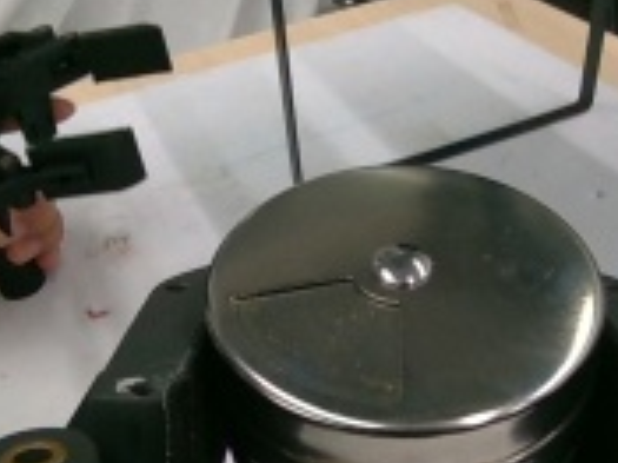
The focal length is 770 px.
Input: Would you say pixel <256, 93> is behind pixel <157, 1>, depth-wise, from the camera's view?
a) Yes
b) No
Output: b
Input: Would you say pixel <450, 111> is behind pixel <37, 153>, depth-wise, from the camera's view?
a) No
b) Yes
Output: b
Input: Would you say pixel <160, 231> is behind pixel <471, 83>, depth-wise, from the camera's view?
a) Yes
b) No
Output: b
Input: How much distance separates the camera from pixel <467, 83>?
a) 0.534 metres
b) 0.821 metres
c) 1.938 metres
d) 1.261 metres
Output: a
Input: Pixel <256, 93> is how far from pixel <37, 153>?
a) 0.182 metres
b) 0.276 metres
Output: b
